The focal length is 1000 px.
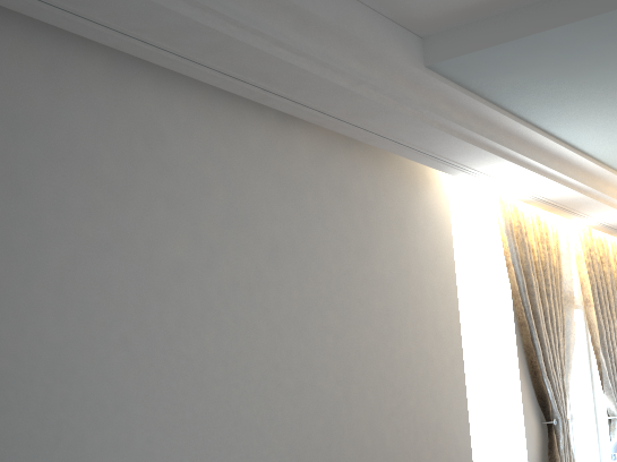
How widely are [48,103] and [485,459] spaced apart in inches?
283

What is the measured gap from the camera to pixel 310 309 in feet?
27.4

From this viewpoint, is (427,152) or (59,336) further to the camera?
(427,152)

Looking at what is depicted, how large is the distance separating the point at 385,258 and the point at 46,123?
3.95 meters

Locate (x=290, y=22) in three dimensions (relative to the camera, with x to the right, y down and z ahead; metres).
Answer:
(-0.12, -1.41, 6.92)

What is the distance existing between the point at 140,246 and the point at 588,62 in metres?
3.93

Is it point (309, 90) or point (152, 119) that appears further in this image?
point (309, 90)

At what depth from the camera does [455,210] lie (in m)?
12.0

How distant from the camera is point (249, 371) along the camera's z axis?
24.8 feet

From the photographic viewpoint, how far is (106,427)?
6353mm

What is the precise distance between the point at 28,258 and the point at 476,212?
703cm

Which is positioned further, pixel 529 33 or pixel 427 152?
pixel 427 152

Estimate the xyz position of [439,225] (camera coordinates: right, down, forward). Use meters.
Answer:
(1.38, -0.05, 10.49)

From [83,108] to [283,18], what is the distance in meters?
1.44

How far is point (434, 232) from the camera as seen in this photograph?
10363 mm

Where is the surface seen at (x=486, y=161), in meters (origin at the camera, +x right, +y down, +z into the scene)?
(1.77, -0.69, 9.97)

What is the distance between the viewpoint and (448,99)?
8678mm

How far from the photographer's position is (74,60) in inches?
265

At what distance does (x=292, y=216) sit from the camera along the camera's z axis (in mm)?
8373

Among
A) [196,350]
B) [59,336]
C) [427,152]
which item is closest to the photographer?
[59,336]

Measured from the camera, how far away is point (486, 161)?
9968mm

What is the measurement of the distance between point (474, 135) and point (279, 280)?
2.50 meters

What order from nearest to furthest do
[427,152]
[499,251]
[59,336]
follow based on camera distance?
[59,336] < [427,152] < [499,251]
